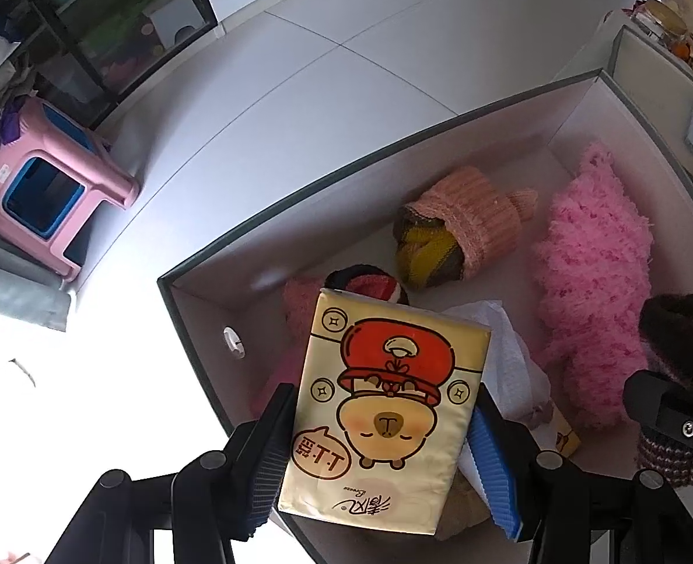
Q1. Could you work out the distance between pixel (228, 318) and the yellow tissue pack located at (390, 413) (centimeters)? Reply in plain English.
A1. distance from pixel (228, 318) to the yellow tissue pack located at (390, 413) is roughly 13.7cm

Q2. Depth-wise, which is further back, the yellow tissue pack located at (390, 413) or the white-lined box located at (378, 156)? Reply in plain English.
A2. Of the yellow tissue pack located at (390, 413) and the white-lined box located at (378, 156), the more remote from the camera is the white-lined box.

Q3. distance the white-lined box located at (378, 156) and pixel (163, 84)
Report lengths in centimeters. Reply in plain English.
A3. The vector from the white-lined box located at (378, 156) to pixel (163, 84) has a length of 126.1cm.

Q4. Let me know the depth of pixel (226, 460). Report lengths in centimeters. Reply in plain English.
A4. The range from the camera to pixel (226, 460) is 7.5cm.

